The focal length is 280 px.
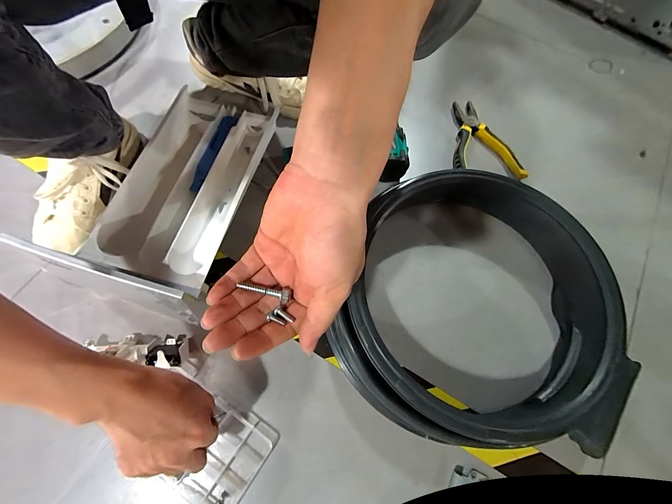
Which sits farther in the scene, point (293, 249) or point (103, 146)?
point (103, 146)

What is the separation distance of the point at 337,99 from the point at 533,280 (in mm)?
430

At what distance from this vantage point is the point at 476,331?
41.2cm

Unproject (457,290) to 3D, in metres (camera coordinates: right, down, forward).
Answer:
(0.185, 0.059, 0.435)

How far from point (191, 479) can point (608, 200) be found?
2.435ft

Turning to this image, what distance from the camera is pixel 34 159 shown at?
0.474 meters

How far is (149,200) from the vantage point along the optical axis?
418 millimetres

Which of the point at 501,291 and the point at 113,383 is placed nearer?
the point at 113,383

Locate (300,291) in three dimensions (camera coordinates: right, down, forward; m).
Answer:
(-0.026, 0.029, 0.206)

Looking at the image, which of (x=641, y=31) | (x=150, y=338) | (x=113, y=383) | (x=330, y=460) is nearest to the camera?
(x=113, y=383)

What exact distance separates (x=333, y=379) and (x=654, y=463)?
386 mm

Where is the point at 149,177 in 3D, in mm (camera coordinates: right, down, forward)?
(-266, -106, 405)

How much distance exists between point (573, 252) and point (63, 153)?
2.148 ft

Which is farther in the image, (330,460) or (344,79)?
(330,460)

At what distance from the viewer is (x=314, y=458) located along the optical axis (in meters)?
0.348

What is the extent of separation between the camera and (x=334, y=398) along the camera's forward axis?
1.224 ft

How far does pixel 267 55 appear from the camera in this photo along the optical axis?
0.371m

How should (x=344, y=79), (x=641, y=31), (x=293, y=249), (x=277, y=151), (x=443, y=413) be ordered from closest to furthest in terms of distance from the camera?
(x=344, y=79) < (x=293, y=249) < (x=443, y=413) < (x=277, y=151) < (x=641, y=31)

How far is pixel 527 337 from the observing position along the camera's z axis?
405mm

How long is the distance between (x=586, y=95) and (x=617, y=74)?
73 mm

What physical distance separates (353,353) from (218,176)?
1.015 ft

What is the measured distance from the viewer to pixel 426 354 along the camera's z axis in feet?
1.293

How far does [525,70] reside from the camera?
587 mm
